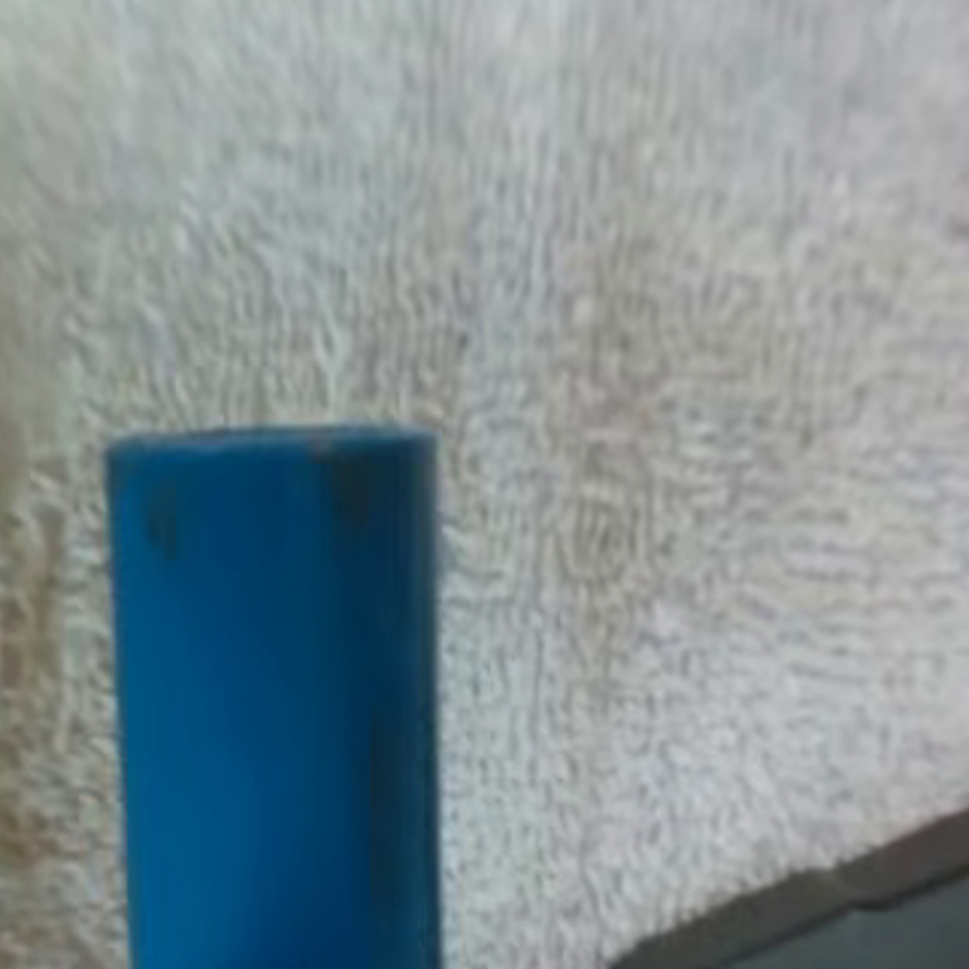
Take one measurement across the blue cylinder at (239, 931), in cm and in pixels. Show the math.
Real size ≈ 1.4 cm
Endpoints: (131, 933), (437, 928)
Apparent size = √((437 - 131)² + (933 - 928)²) = 306 px
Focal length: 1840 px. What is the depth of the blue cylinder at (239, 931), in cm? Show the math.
Depth = focal length × real size / apparent size = 1840 × 1.4 / 306 = 8.4 cm
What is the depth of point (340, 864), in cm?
8.1
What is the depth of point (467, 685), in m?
0.181
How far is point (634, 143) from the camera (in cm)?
17.2
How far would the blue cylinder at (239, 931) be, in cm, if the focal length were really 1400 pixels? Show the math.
Depth = focal length × real size / apparent size = 1400 × 1.4 / 306 = 6.4 cm
